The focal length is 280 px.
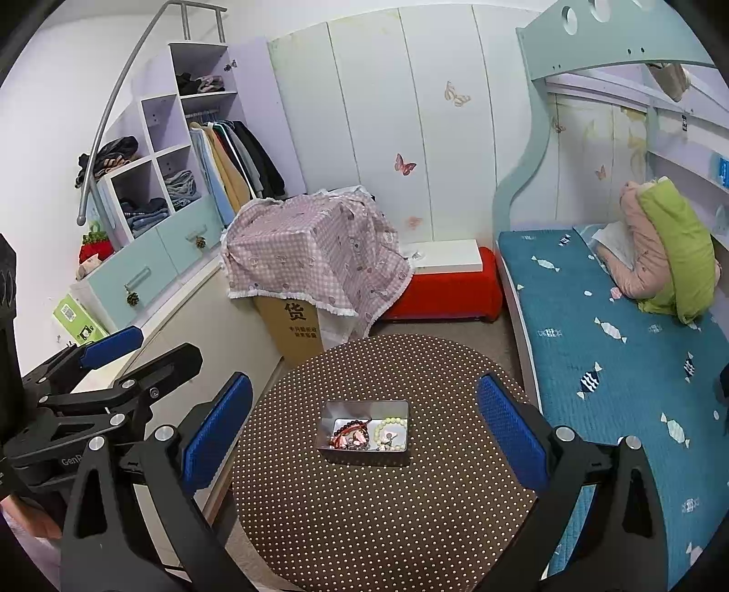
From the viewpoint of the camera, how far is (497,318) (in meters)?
1.518

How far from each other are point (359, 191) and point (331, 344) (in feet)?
2.624

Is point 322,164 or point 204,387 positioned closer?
point 204,387

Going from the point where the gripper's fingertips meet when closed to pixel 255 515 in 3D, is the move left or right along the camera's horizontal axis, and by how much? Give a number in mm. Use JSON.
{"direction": "left", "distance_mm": 184}

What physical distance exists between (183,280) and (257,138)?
0.939 meters

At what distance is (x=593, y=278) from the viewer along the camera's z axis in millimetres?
1005

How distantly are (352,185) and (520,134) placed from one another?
3.339ft

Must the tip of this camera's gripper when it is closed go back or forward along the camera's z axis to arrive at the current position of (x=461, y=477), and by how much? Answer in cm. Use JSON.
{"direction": "forward", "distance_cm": 22.2}

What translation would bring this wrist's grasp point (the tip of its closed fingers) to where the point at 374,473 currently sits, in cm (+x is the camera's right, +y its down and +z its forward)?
(1.6, 24.8, 26.1)

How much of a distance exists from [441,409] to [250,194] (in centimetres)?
130.4

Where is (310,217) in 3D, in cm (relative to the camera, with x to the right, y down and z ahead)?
(-22.3, -33.4, 113.6)

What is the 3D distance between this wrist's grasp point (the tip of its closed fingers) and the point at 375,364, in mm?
474

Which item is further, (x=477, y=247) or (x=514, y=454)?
(x=477, y=247)

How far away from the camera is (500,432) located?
91mm

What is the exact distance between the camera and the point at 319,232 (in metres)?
1.067

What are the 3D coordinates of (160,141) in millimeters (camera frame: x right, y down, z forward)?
(-1008, -770, 965)

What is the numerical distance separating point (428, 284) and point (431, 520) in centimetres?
123.0

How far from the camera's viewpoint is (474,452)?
379 millimetres

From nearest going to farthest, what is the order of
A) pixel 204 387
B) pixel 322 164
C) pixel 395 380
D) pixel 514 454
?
pixel 514 454 < pixel 395 380 < pixel 204 387 < pixel 322 164

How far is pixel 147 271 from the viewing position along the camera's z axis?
85.0 cm

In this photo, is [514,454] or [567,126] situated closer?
[514,454]

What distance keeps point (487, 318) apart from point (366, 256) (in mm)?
764

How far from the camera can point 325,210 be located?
117.3 cm

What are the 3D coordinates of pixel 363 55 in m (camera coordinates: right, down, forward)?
(0.000, -1.273, 1.077)

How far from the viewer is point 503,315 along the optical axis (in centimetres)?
150.9

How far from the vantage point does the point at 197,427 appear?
6.8cm

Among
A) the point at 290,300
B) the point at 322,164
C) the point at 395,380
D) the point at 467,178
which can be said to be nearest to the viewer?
the point at 395,380
